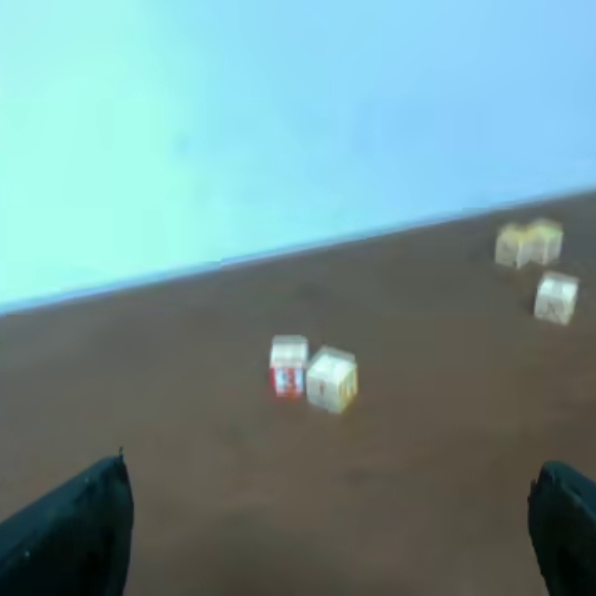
[request] Looking down the gripper's axis, how far ahead of the tips is the frog-marked block seen at (333, 367)? Use centimeters. Roughly is fine.
[reply] about 28 centimetres
